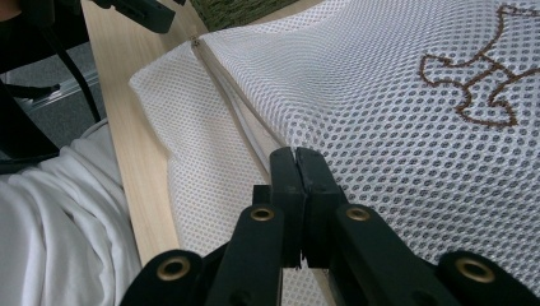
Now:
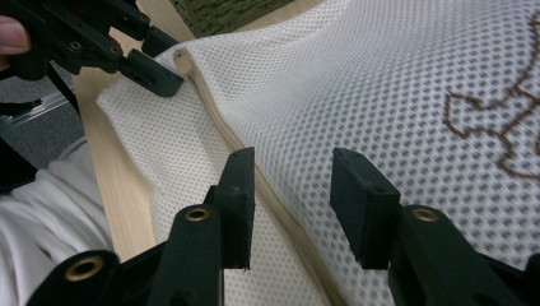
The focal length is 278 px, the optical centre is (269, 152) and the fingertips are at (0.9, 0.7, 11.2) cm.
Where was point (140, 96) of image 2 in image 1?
[163, 79]
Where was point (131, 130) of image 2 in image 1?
[156, 108]
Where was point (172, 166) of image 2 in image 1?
[188, 138]
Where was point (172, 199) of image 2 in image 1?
[186, 164]
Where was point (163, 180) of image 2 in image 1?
[179, 148]
